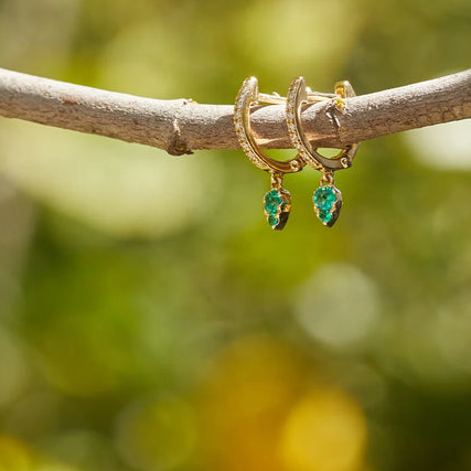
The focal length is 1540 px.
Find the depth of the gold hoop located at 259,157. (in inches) 8.2 in
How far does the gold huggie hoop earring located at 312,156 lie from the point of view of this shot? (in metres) 0.204 m
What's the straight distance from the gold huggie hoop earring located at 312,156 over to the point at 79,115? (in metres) 0.035 m
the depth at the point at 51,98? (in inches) 7.3 in
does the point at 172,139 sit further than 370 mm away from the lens no
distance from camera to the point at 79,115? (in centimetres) 18.4 cm
